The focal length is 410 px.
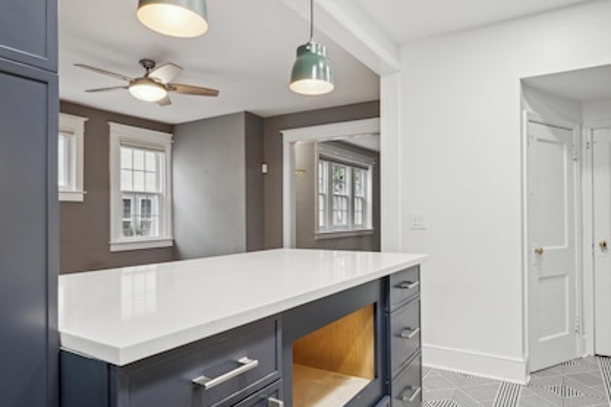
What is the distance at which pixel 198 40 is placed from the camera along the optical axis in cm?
332

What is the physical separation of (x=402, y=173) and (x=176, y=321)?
2.73 meters

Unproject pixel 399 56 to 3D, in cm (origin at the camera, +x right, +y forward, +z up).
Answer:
(78, 337, 120)

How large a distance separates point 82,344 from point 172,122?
5551 mm

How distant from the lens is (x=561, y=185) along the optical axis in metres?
3.20

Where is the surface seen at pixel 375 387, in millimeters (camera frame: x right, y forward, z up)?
(291, 1635, -755)

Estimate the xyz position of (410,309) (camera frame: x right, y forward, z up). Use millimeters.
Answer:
(521, 1963, -523)

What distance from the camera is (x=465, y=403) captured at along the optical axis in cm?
250

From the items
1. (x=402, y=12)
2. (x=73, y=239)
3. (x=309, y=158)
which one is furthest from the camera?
(x=309, y=158)

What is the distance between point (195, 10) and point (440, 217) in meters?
2.41

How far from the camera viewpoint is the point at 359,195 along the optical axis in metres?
7.69

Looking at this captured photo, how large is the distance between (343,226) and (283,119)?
2.41 metres

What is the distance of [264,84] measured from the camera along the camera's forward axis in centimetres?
435

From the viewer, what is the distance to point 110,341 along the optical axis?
74 cm

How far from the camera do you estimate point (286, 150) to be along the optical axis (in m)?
5.50

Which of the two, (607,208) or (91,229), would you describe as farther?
(91,229)

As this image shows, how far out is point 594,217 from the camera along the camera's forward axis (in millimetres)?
3288

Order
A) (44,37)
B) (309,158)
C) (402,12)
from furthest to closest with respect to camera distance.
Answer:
(309,158)
(402,12)
(44,37)

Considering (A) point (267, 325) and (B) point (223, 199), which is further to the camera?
(B) point (223, 199)

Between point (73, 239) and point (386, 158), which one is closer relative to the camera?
point (386, 158)

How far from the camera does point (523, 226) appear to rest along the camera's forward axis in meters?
2.85

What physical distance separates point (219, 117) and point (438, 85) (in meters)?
3.30

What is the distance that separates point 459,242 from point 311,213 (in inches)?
133
